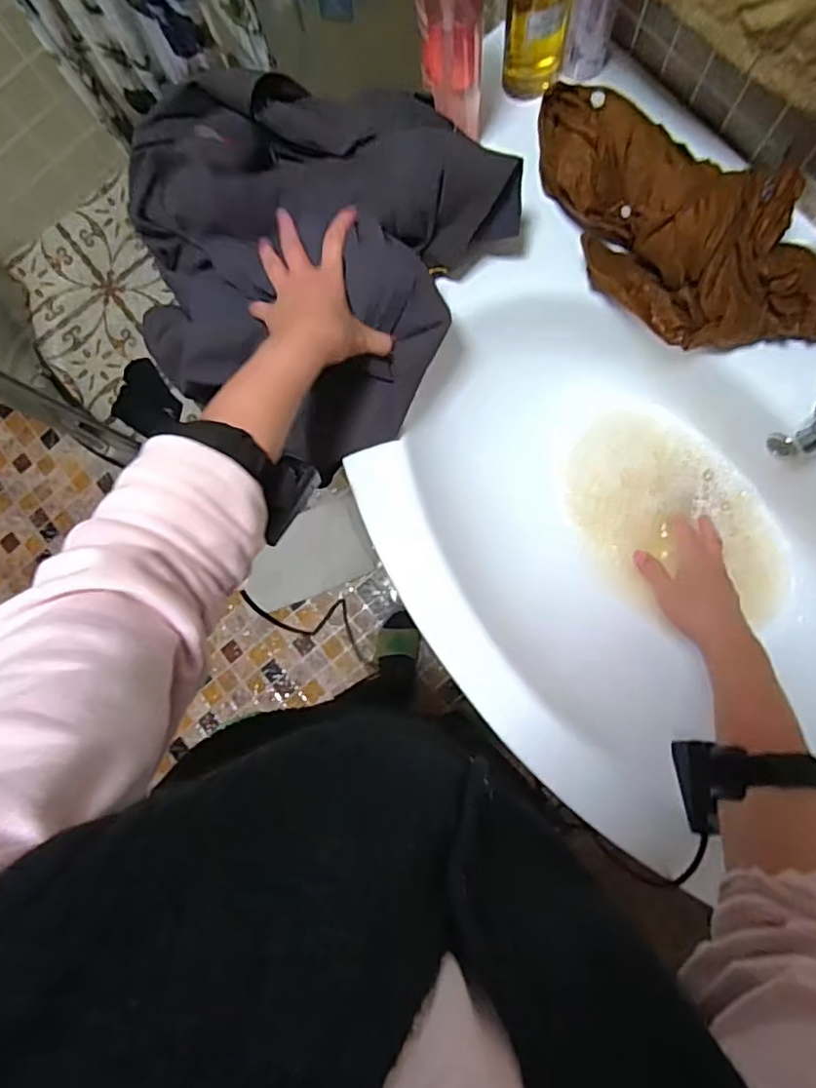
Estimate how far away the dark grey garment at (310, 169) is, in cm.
56.3
